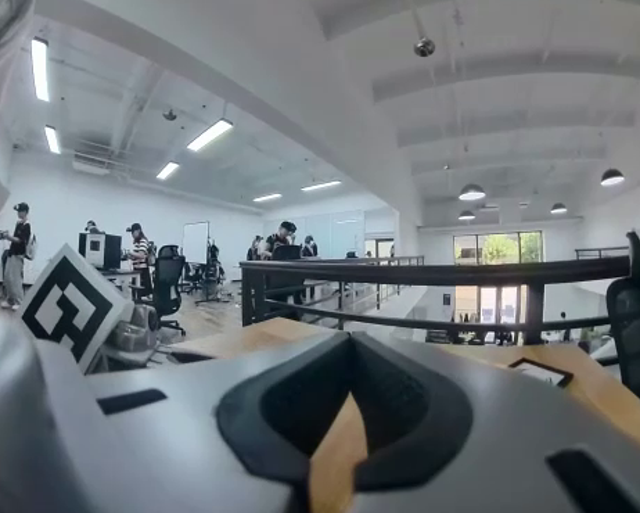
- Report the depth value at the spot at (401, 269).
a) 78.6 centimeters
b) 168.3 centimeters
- a)
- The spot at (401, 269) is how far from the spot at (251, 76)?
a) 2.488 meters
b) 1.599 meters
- b)
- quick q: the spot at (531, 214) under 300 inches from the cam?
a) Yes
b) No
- a)
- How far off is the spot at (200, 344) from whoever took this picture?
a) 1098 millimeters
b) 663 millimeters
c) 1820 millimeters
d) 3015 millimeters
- b)
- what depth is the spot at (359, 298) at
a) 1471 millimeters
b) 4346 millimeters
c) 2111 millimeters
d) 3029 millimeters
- d)
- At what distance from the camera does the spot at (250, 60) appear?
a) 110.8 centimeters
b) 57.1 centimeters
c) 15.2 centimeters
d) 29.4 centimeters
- a)
